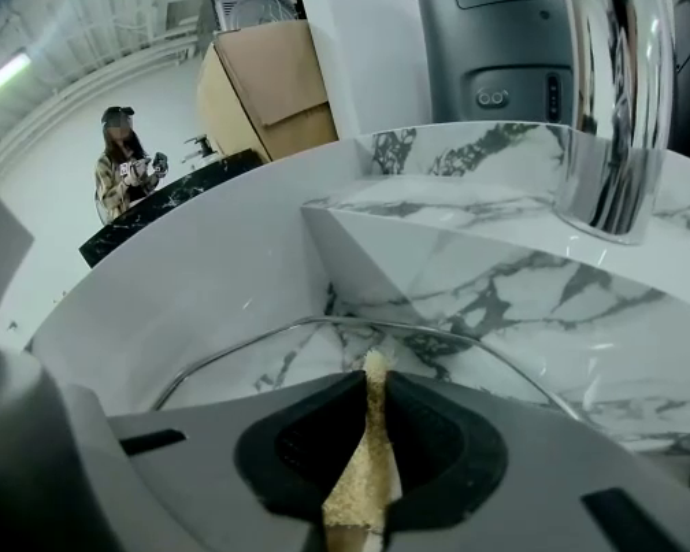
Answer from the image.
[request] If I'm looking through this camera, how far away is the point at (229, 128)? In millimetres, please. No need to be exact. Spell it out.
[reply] Five hundred seven millimetres.
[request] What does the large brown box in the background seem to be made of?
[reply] Cardboard
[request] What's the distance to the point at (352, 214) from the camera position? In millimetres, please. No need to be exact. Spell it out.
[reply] One hundred twenty-seven millimetres.
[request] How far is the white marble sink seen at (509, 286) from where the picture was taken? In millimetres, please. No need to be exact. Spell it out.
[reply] Seventy-two millimetres.
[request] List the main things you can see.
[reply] Gripper, sponge-like piece, marble-patterned basin, shiny metal faucet, cardboard box, person in a cap
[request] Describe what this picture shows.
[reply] A gripper holds a pale yellow, sponge-like piece over a white marble-patterned basin with a shiny metal faucet, while a person in a cap stands in the background near a cardboard box.
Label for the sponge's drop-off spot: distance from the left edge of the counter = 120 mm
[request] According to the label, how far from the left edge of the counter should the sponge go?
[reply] The label says the sponge should go 120 mm from the left edge of the counter.
